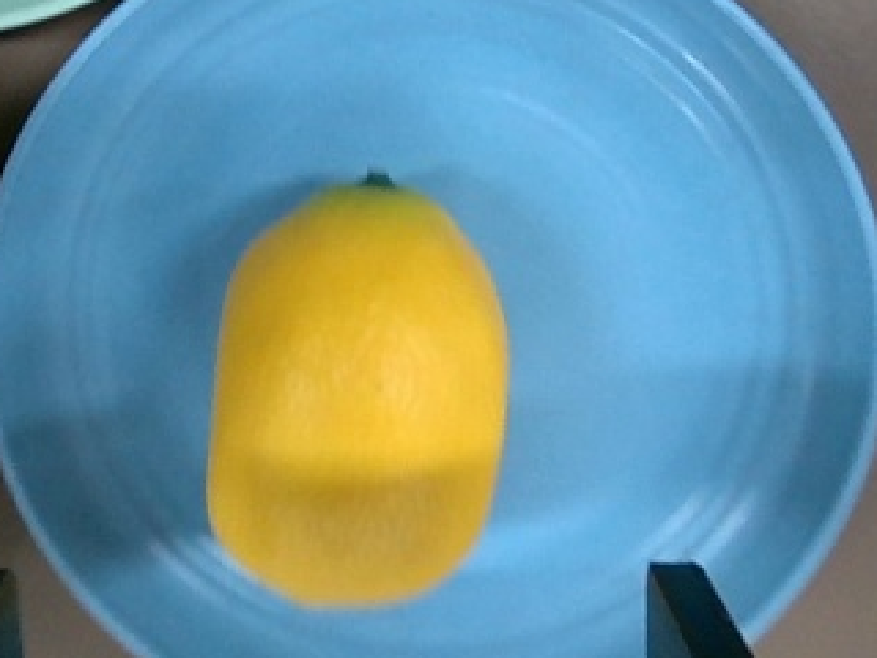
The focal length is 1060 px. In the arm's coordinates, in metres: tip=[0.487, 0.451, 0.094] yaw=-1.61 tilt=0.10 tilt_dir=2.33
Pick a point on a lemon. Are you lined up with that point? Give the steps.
Lemon: pixel (357, 429)
Spot straight below the gripper: (353, 499)
Gap right in the picture ≈ 0.001 m
Gap up in the picture ≈ 0.013 m
Picture right, in the arm's axes = (cos(yaw), sin(yaw)) = (cos(-1.61), sin(-1.61)) = (-0.039, -0.999)
Picture up, in the arm's axes = (-sin(yaw), cos(yaw)) = (0.999, -0.039)
Move = gap right × picture right + gap up × picture up = 0.001 × (-0.039, -0.999) + 0.013 × (0.999, -0.039) = (0.013, -0.002) m
Goal = tip + move = (0.487, 0.451) + (0.013, -0.002) = (0.500, 0.449) m
Length of the move = √(0.013² + (-0.002)²) = 0.013 m
Lined up (within 0.02 m)? 0.013 < 0.02, so yes
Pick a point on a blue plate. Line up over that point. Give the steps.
Blue plate: pixel (650, 179)
Spot straight below the gripper: (353, 499)
Gap right in the picture ≈ 0.061 m
Gap up in the picture ≈ 0.049 m
Picture right, in the arm's axes = (cos(yaw), sin(yaw)) = (cos(-1.61), sin(-1.61)) = (-0.039, -0.999)
Picture up, in the arm's axes = (-sin(yaw), cos(yaw)) = (0.999, -0.039)
Move = gap right × picture right + gap up × picture up = 0.061 × (-0.039, -0.999) + 0.049 × (0.999, -0.039) = (0.047, -0.063) m
Goal = tip + move = (0.487, 0.451) + (0.047, -0.063) = (0.534, 0.388) m
Length of the move = √(0.047² + (-0.063)²) = 0.079 m
Lined up before moving (within 0.02 m)? 0.079 ≥ 0.02, so no
